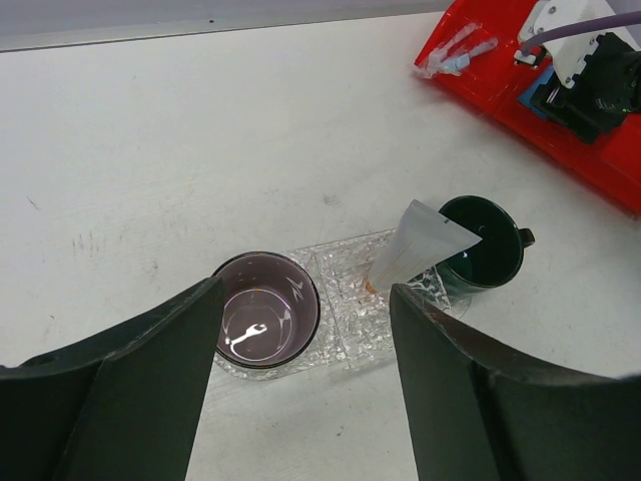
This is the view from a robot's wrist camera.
(1) So how far away from us is point (260, 441) in this picture?
Solution: 343 millimetres
(2) How far does the camera sit from point (134, 330)?
Solution: 93 millimetres
(3) Report the depth value at point (588, 268).
Solution: 473 millimetres
